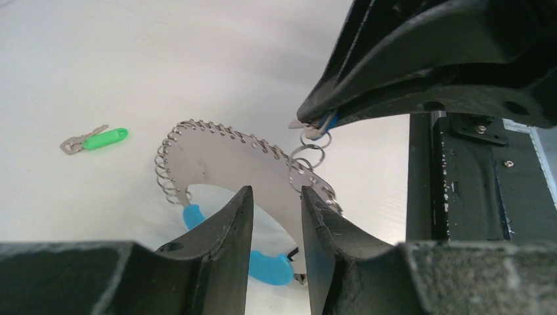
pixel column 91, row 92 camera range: 374 millimeters
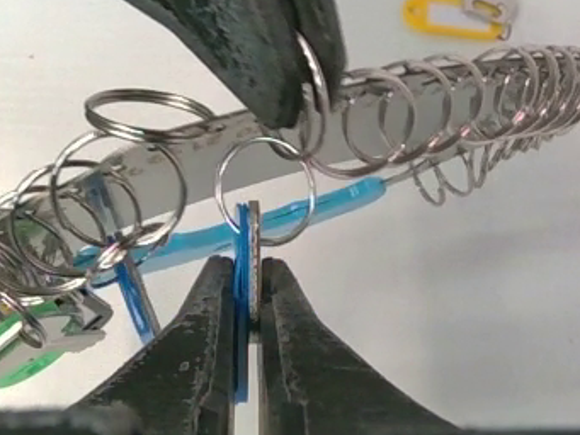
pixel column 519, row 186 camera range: 326 millimeters
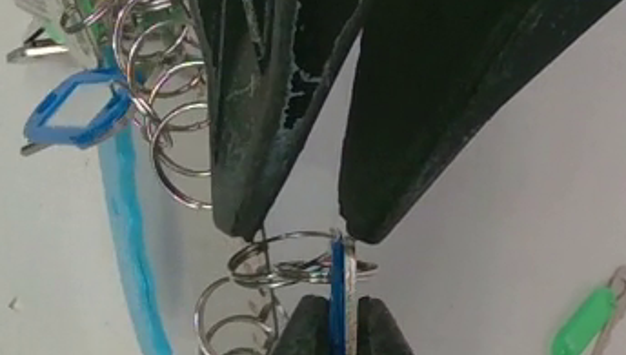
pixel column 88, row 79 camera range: 280 millimeters
